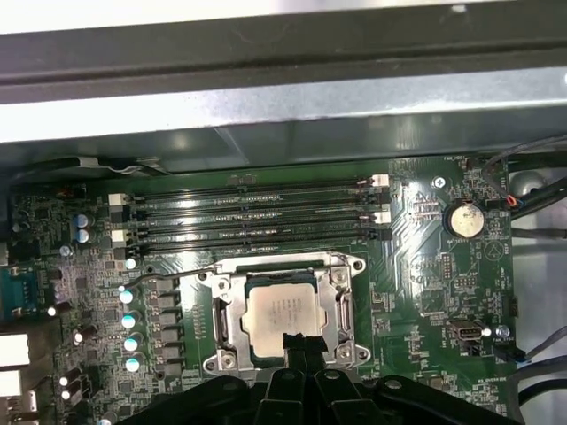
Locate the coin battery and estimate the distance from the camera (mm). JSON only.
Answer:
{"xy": [463, 219], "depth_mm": 209}

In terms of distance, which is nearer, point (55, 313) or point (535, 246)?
point (55, 313)

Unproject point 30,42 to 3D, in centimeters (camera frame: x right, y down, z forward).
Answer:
(-4.5, -3.1, 6.2)

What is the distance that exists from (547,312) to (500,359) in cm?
4.9

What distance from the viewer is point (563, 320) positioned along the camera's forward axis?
23.1cm

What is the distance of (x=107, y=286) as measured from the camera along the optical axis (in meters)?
0.22

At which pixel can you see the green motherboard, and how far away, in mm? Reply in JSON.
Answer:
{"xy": [415, 288], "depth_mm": 217}

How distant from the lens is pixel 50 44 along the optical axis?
0.202ft

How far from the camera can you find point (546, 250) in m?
0.23

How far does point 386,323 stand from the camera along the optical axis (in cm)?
21.8

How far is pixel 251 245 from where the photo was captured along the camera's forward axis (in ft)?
0.70

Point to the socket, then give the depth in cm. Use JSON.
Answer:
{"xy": [221, 324], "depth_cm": 21.3}

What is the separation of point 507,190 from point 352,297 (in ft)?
0.38

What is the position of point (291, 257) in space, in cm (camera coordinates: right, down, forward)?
(0.5, 2.5, 21.3)

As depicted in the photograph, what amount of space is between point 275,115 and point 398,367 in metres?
0.20

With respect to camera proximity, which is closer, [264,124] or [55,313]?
[264,124]

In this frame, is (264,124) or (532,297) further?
(532,297)

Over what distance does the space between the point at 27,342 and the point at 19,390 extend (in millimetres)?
28

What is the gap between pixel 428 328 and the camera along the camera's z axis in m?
0.22

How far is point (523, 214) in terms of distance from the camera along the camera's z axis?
22.5cm
